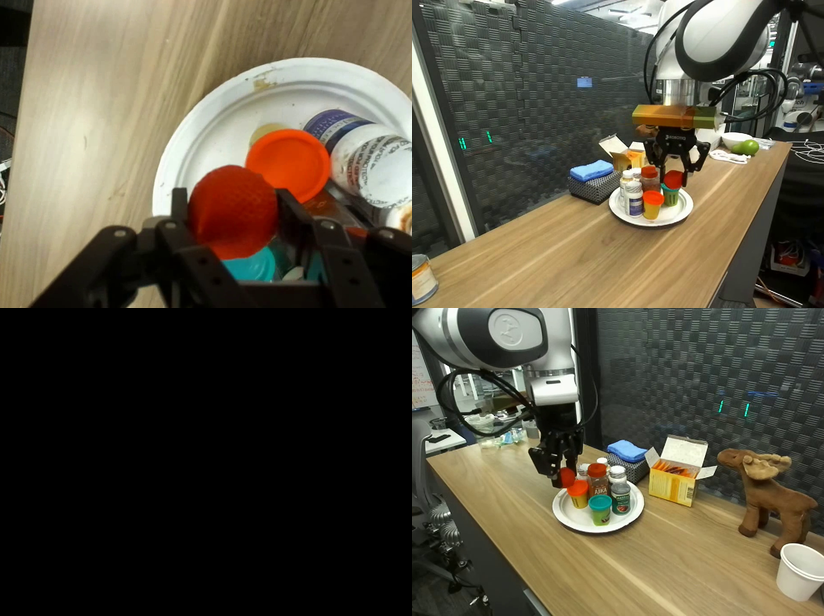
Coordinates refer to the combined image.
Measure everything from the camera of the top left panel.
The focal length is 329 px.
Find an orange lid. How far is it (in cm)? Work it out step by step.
Location: (288, 164)
Edges: (257, 140), (327, 181)
Apparent size = √((327 − 257)² + (181 − 140)²) = 81 px
Actual size ≈ 5.1 cm
Depth = focal length × actual size / apparent size = 329 × 5.1 / 81 = 20.7 cm
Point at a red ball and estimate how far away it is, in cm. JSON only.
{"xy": [230, 220], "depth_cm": 14.5}
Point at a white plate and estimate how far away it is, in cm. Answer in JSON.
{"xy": [210, 138], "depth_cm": 25.5}
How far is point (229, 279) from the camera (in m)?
0.09
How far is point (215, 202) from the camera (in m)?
0.15
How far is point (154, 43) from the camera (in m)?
0.24
